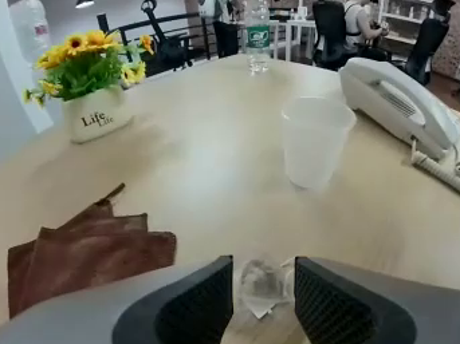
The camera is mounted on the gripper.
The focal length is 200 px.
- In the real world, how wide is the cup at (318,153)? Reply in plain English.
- I'd estimate 5.6 cm.
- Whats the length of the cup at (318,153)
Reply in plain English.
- Around 9.0 cm long.
